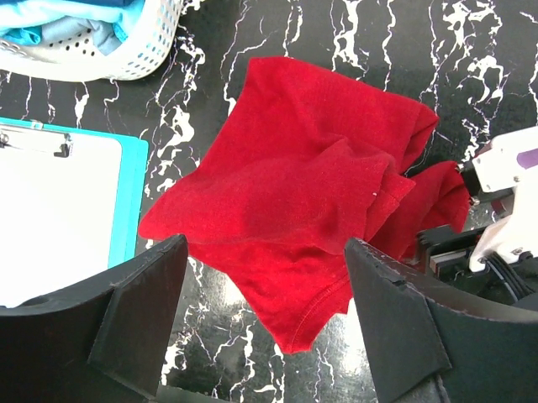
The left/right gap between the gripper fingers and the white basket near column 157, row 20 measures 0.098 m left.
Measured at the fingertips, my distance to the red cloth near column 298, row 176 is 0.071 m.
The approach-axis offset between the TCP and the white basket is 0.225 m.
